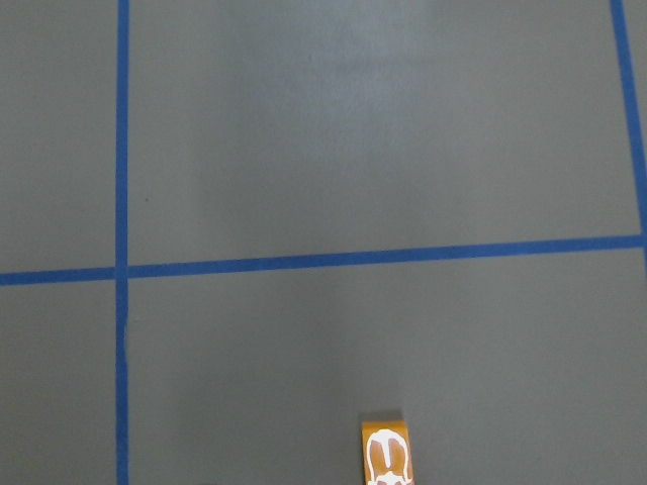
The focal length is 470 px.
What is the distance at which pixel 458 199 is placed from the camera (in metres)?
0.36

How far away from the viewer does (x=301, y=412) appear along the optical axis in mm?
347

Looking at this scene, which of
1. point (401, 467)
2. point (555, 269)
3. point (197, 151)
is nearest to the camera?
point (401, 467)

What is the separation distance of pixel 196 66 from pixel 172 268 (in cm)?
16.5

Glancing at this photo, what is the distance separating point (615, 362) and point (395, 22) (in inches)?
12.07

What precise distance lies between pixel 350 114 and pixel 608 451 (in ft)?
1.02

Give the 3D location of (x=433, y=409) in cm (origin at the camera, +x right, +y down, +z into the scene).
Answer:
(7.9, 12.3, 34.2)

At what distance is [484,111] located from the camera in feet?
1.19

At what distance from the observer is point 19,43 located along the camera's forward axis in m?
0.39

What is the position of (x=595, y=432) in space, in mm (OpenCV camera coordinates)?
(194, 138, 333)

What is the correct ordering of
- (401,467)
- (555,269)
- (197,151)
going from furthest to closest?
(197,151), (555,269), (401,467)

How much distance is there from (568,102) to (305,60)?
207 millimetres

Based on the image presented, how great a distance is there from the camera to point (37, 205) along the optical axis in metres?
0.38

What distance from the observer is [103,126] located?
37.9 centimetres

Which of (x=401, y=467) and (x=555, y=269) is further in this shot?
(x=555, y=269)

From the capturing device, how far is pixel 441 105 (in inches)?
14.36

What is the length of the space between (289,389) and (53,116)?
11.50 inches

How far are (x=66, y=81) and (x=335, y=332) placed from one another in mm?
301

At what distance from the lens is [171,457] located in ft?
1.14

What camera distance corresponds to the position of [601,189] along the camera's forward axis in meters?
0.35

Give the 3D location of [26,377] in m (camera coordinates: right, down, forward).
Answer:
(-0.231, 0.106, 0.361)

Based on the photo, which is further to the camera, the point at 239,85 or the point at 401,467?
the point at 239,85
